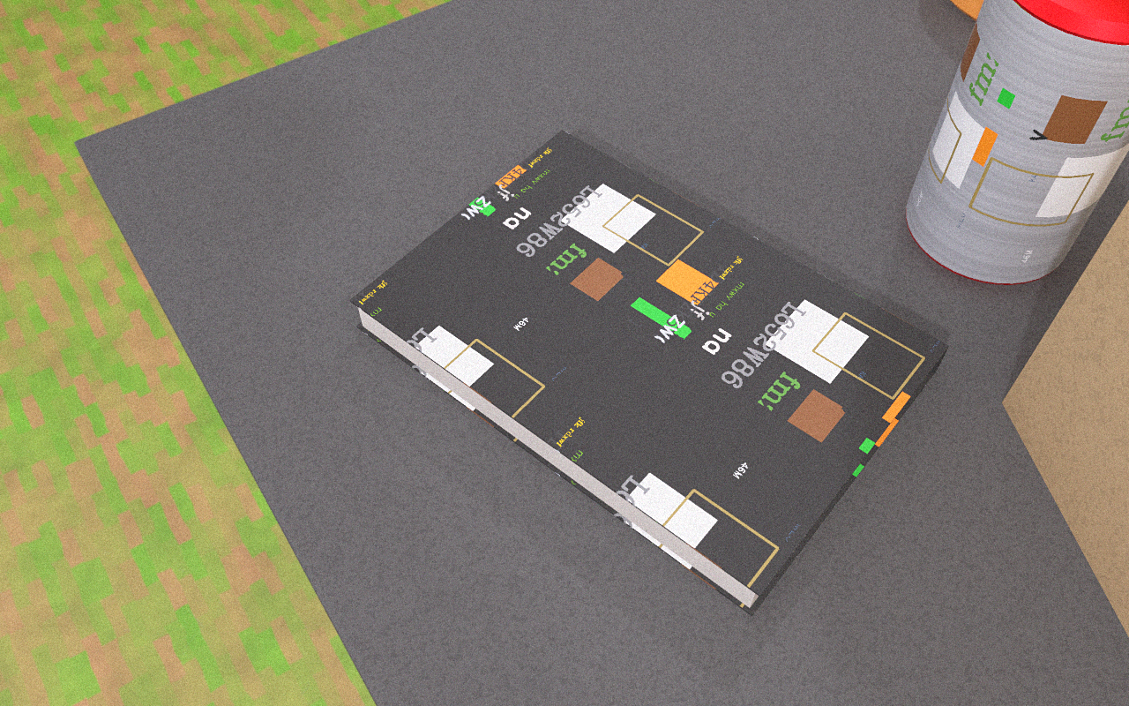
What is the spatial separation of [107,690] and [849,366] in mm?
1140

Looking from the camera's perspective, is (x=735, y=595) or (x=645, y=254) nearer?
(x=735, y=595)

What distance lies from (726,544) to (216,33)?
194.1cm

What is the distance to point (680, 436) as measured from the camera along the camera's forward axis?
0.342 m

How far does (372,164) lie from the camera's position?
447mm

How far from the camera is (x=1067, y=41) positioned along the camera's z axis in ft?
1.031

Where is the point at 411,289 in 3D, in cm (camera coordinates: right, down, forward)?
(-5.8, -2.4, 38.1)

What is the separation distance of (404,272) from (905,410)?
0.639 feet

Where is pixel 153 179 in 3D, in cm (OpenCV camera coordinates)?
(-18.1, -7.6, 44.1)

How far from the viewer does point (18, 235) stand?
1651 millimetres

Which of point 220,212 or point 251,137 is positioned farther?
point 251,137

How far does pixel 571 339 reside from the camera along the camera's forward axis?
0.367 m

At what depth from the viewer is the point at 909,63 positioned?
490 mm

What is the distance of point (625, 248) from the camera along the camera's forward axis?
1.293 feet

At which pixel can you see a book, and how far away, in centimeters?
[654, 358], 36.2 centimeters

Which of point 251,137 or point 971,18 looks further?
point 971,18

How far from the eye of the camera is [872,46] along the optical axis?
0.498m

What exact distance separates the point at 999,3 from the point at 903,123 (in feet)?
0.439
